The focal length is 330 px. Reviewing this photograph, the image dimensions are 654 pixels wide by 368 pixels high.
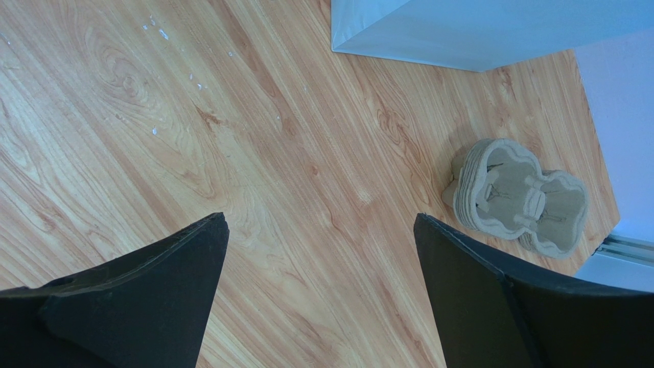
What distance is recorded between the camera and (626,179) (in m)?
0.538

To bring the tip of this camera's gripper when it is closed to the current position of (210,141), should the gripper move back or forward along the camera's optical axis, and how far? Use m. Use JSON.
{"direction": "forward", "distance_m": 0.142}

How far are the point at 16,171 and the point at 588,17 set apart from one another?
427 millimetres

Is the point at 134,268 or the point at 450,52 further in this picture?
the point at 450,52

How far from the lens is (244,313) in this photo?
0.319m

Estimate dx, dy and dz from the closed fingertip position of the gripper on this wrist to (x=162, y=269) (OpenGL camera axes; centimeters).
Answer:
(-4.4, -0.7, 5.9)

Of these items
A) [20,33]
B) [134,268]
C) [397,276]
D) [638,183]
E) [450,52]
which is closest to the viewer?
[134,268]

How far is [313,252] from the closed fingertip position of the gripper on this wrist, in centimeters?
20.2

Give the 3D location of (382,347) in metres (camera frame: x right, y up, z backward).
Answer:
(0.072, -0.198, -0.393)

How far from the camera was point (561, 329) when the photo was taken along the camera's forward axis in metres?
0.058

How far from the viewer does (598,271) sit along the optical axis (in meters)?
0.604

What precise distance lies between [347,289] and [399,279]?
0.070 meters

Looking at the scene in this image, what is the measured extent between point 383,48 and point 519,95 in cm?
24.6

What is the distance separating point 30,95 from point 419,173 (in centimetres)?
36.5

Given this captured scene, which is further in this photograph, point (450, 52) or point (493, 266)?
point (450, 52)

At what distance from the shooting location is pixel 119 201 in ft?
0.875

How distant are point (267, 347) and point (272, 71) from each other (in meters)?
0.271

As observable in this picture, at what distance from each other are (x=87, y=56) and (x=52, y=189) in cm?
10.5

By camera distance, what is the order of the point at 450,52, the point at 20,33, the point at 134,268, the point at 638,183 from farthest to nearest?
1. the point at 638,183
2. the point at 450,52
3. the point at 20,33
4. the point at 134,268

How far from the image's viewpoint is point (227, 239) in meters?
0.151

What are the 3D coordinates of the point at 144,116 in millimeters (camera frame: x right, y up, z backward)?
(-146, 54, -268)

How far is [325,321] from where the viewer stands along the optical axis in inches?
14.06

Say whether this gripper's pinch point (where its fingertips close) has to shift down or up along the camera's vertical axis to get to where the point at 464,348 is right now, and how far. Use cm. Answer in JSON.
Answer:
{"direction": "down", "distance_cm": 3.3}

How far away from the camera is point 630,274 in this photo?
1.868ft

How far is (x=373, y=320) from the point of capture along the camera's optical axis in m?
0.383

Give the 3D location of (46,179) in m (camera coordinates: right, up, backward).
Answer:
(-0.208, 0.003, -0.246)

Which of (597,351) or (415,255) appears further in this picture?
(415,255)
